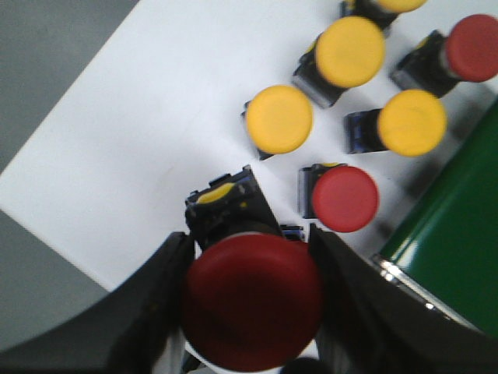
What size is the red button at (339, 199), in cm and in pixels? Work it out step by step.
True span ≈ 3.7 cm
Edge pixels: (312, 199), (378, 199)
Apparent span = 378 - 312 = 66 px
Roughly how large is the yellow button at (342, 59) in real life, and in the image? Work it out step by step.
True span ≈ 4.0 cm
Edge pixels: (324, 78), (376, 26)
Apparent span = sqrt((376 - 324)^2 + (78 - 26)^2) = 74 px
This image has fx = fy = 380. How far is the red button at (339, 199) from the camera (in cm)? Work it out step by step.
Depth = focal length * true span / apparent span = 380 * 3.7 / 66 = 21.3 cm
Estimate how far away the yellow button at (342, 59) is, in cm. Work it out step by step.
Depth = focal length * true span / apparent span = 380 * 4.0 / 74 = 20.5 cm
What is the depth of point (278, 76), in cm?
28.8
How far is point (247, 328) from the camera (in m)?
0.098
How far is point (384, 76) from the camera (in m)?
0.291
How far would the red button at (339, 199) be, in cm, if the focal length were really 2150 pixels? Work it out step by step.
Depth = focal length * true span / apparent span = 2150 * 3.7 / 66 = 120.5 cm
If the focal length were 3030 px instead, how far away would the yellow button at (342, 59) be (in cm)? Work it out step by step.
Depth = focal length * true span / apparent span = 3030 * 4.0 / 74 = 163.8 cm
